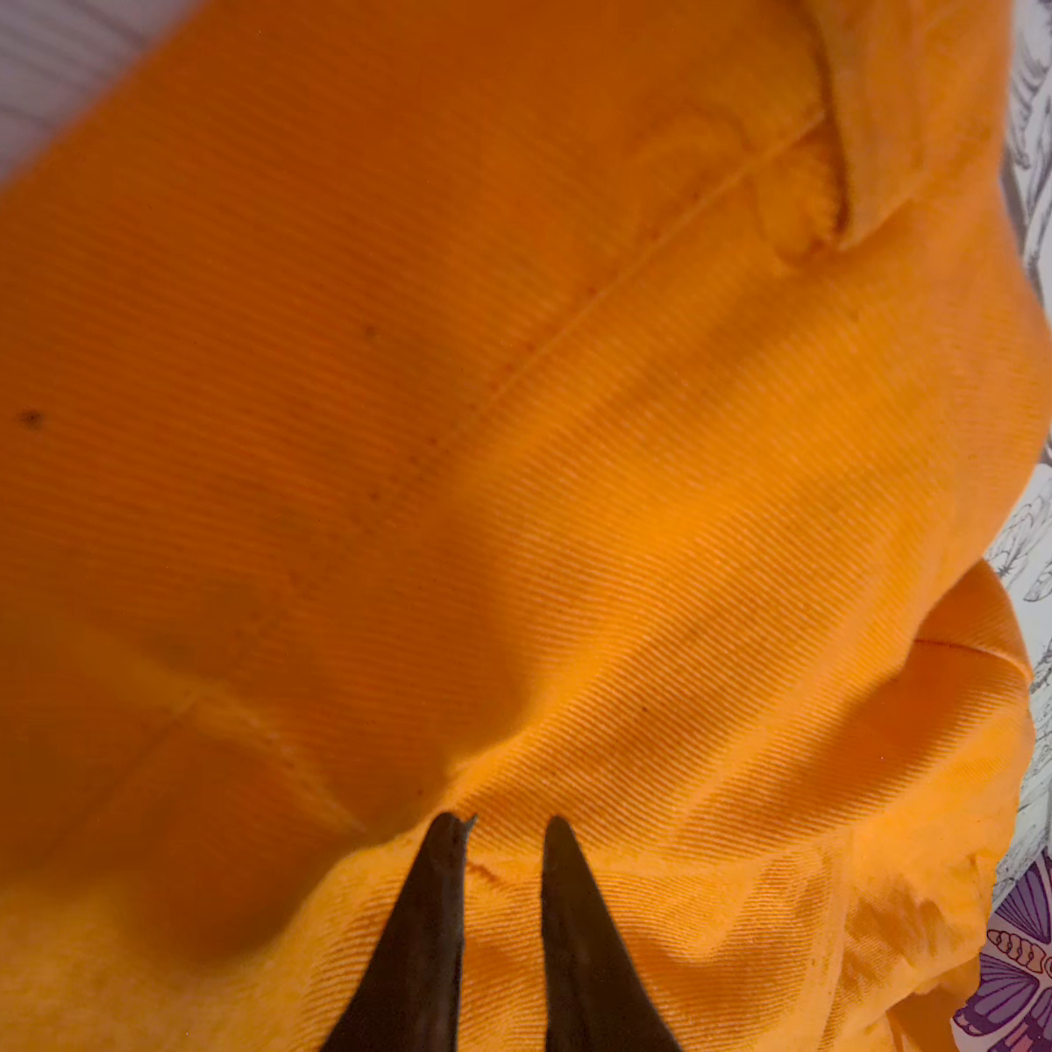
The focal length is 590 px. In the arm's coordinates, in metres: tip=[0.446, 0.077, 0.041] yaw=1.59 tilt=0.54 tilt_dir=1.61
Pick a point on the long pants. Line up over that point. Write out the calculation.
Long pants: pixel (511, 457)
Where the gripper would land: (478, 802)
Offset right in the picture ≈ 0.003 m
Offset up in the picture ≈ 0.061 m
Picture right, in the arm's axes = (cos(yaw), sin(yaw)) = (cos(1.59), sin(1.59)) = (-0.019, 1.000)
Picture up, in the arm's axes = (-sin(yaw), cos(yaw)) = (-1.000, -0.019)
Move = offset right × picture right + offset up × picture up = 0.003 × (-0.019, 1.000) + 0.061 × (-1.000, -0.019) = (-0.061, 0.002) m
New position = tip + move = (0.446, 0.077) + (-0.061, 0.002) = (0.385, 0.079) m
Length of the move = √((-0.061)² + 0.002²) = 0.061 m
Lined up to begin with (within 0.02 m)? 0.061 ≥ 0.02, so no
